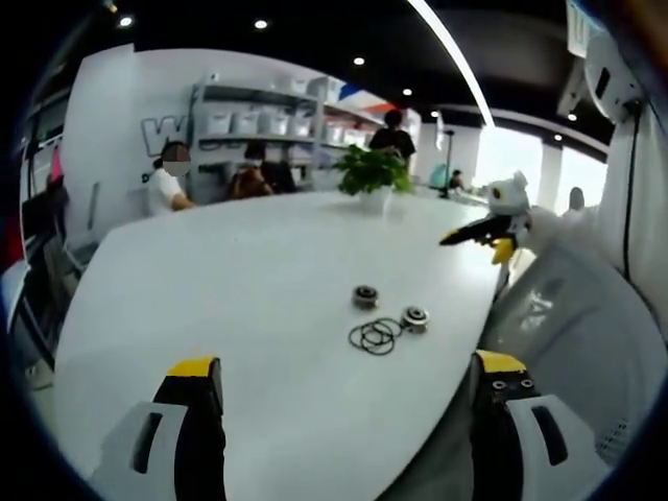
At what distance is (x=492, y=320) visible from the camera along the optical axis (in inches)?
12.74

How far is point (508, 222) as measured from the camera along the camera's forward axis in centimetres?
30.6

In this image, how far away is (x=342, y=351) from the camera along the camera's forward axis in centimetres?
24.9

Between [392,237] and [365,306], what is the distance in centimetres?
38.0

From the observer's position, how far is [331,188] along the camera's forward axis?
151.1cm

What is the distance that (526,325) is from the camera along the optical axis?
0.24 metres

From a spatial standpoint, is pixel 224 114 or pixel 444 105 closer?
pixel 224 114

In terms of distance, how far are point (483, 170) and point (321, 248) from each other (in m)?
5.13

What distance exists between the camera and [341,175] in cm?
149.6

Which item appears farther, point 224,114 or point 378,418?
point 224,114

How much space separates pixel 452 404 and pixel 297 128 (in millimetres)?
2617

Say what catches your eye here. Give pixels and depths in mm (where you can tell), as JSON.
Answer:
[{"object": "rings", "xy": [376, 336]}, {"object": "wheels", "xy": [364, 297], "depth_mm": 327}]

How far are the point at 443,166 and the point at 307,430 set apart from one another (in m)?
2.29

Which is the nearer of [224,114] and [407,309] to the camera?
[407,309]

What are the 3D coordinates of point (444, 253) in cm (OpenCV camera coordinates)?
(28.8, -0.7, 57.5)

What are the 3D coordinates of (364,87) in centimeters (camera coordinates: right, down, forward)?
(40.7, -294.0, 303.9)

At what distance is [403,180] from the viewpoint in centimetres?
89.3

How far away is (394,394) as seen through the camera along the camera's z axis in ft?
0.64
